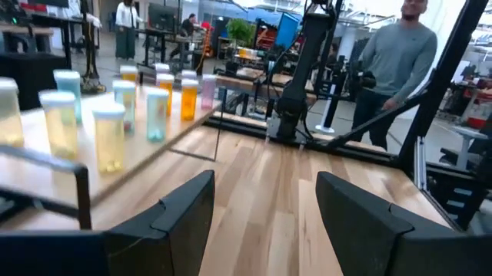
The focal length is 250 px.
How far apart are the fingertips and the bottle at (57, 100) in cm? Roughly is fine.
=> 21
